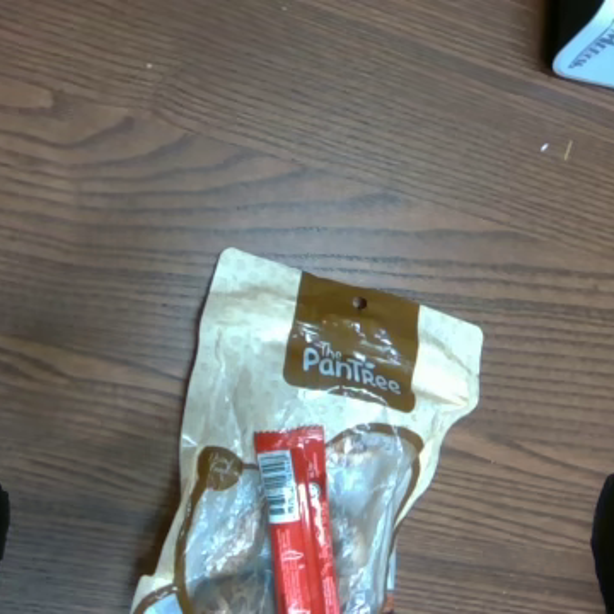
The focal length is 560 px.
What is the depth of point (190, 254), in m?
0.29
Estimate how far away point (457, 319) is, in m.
0.32
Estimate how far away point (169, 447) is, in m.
0.28
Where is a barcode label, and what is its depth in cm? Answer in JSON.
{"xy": [275, 461], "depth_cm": 26.4}
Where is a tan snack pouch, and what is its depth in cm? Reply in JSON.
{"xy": [328, 355], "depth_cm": 27.7}
